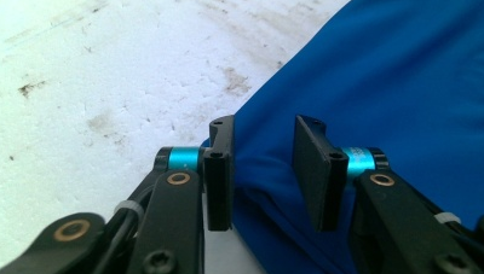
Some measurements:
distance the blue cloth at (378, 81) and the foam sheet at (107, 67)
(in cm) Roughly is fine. 16 cm
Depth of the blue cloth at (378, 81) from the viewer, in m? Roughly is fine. 0.14 m
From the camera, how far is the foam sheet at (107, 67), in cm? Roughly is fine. 16 cm
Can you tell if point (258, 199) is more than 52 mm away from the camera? yes
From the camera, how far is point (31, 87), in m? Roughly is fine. 0.15 m
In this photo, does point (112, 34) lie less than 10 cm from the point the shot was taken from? no
